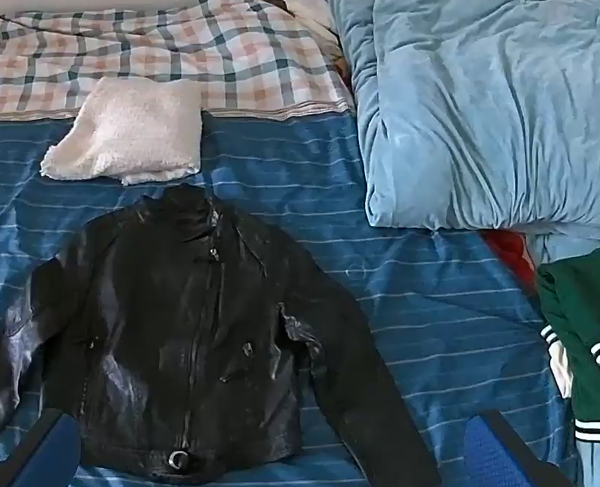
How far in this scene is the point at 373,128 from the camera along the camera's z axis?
0.969 metres

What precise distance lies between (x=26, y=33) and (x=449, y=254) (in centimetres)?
134.3

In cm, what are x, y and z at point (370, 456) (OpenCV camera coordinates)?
(10.9, 31.7, 62.6)

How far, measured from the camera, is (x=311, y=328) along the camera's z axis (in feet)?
2.408

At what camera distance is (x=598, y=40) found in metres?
0.920

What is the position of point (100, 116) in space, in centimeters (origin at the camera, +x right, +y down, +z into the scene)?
(-42.0, -27.6, 87.7)

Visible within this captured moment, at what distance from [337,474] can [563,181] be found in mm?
723

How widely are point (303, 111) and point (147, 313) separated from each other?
59.8 cm

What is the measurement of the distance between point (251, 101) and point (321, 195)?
31.4cm

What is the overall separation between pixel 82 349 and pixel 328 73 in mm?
865

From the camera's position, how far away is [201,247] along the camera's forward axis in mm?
811

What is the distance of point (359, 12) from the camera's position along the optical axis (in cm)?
112.9

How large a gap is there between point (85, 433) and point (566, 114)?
3.655ft

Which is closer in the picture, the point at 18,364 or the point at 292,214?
the point at 18,364

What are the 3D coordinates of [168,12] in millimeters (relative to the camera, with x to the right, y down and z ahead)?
(-395, -720, 1239)

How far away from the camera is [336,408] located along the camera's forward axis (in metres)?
0.672

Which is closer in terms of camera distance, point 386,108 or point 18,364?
point 18,364

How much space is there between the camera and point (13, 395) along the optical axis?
0.596 meters

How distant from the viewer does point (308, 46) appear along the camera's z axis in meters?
1.157

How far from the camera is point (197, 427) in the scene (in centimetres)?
63.2
